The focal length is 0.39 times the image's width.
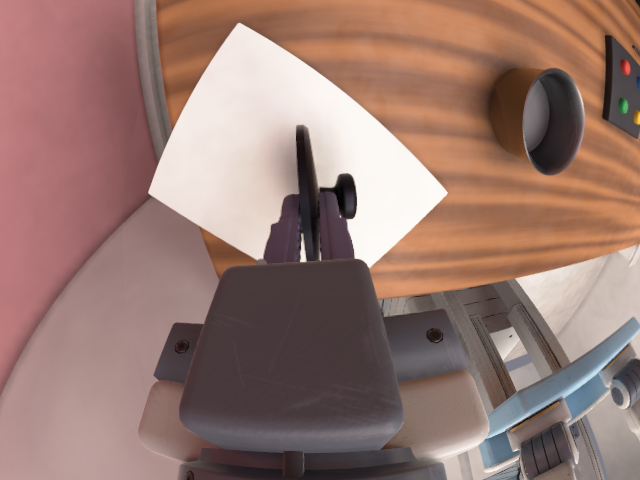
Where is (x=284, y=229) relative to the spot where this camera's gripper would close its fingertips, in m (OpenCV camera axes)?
(-0.011, 0.019, -0.043)

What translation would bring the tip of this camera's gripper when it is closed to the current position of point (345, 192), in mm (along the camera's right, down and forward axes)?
(24, -9, 7)

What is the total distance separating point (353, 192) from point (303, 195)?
5.2cm

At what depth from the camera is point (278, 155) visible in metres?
0.23

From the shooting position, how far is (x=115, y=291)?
400 mm

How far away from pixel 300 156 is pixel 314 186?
20mm

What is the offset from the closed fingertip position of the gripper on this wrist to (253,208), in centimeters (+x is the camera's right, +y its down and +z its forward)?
(-6.5, -1.0, 9.6)

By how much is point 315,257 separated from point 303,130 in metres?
0.08

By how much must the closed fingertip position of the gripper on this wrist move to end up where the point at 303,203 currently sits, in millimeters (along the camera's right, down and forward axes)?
(-2, 4, -32)

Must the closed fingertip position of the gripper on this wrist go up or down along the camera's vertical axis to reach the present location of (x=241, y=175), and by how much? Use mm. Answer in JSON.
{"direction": "up", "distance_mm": 42}

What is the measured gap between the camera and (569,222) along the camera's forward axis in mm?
289

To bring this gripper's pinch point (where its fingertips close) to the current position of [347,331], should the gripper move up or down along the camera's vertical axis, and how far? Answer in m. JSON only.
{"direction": "down", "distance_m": 0.038}

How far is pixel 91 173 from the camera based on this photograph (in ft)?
1.71

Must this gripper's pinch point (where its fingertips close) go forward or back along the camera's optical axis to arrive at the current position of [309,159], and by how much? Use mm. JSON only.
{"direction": "back", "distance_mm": 29}

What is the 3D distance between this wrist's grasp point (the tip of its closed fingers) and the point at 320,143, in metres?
0.09

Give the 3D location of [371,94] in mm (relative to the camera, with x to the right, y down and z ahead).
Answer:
(48, -135, 204)

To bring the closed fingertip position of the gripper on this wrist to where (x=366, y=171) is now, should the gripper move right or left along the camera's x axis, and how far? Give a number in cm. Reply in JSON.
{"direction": "right", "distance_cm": 5.3}

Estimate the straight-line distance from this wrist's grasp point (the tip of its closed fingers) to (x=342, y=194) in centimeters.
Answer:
2.5

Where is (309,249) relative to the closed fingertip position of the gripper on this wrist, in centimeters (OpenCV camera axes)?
(0.0, 2.9, -1.9)

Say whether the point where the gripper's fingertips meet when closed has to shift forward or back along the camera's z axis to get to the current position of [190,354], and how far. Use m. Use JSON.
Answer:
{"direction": "back", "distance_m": 0.111}
